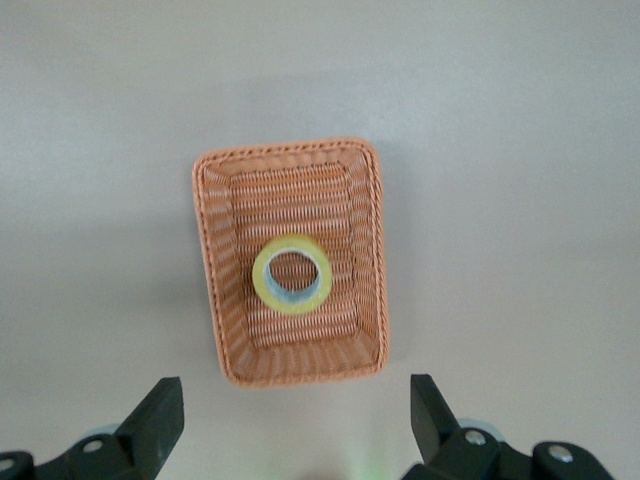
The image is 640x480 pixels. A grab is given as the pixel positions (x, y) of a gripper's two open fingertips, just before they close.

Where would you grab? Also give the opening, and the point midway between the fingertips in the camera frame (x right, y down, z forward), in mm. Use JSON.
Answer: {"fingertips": [[249, 262], [277, 268]], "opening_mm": 42, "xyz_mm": [-86, 35, 570]}

